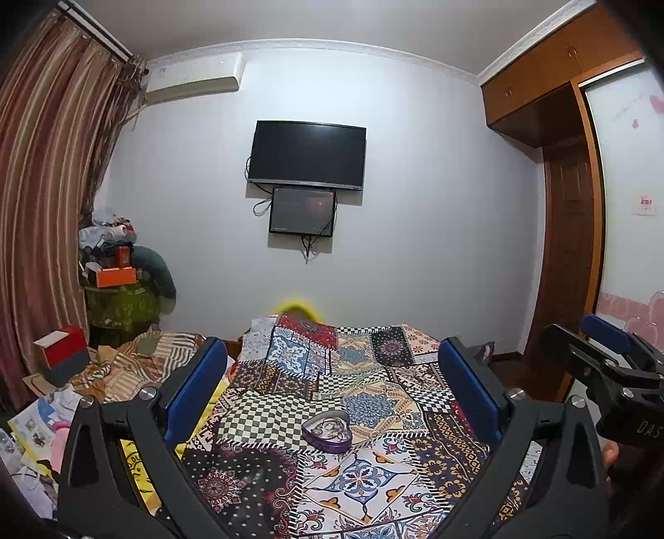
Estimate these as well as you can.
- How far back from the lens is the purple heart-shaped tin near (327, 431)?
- 43.1 cm
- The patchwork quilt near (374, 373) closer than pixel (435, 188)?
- Yes
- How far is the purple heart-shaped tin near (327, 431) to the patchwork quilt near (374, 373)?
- 30.2 cm
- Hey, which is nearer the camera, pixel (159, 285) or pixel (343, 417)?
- Pixel (343, 417)
